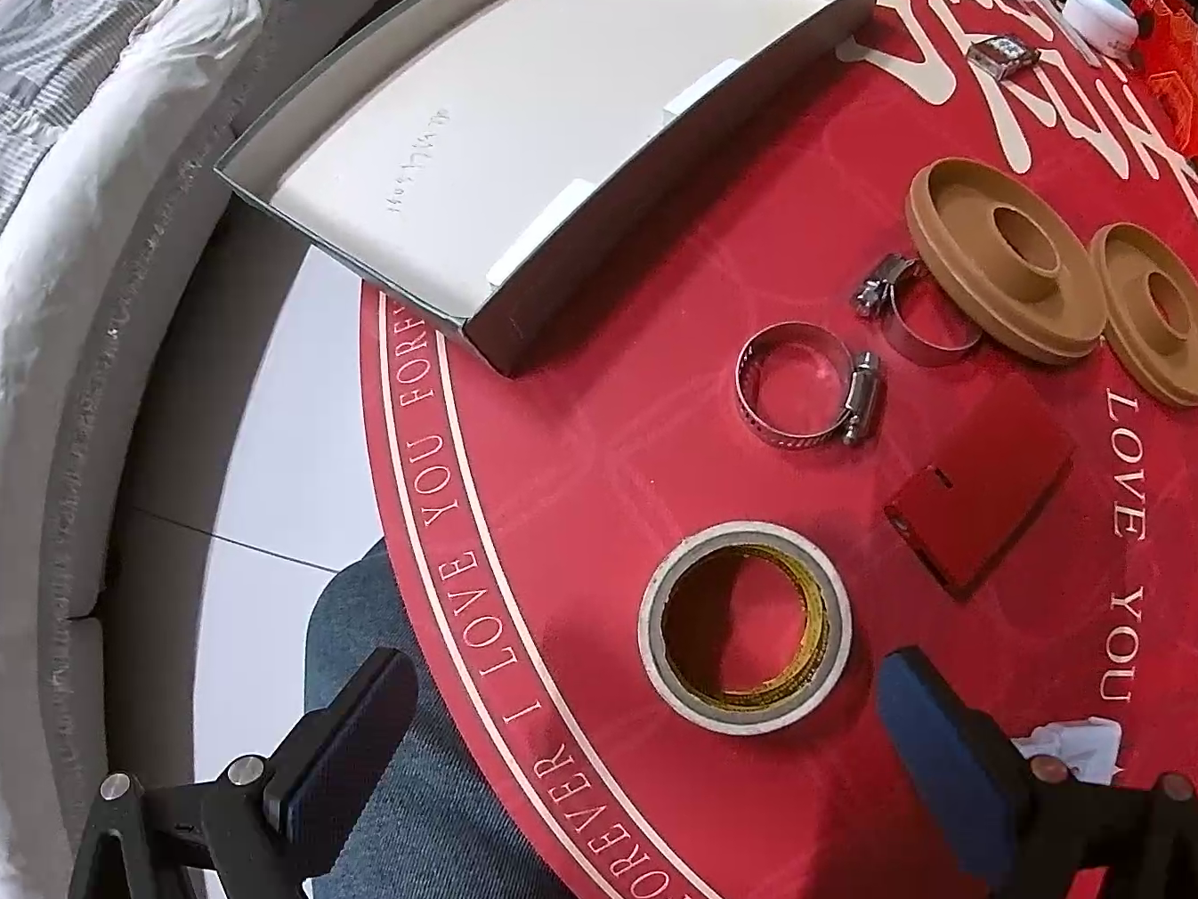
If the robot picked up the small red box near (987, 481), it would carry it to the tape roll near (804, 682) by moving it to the left in the frame.
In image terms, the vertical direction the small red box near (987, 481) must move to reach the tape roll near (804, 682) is down.
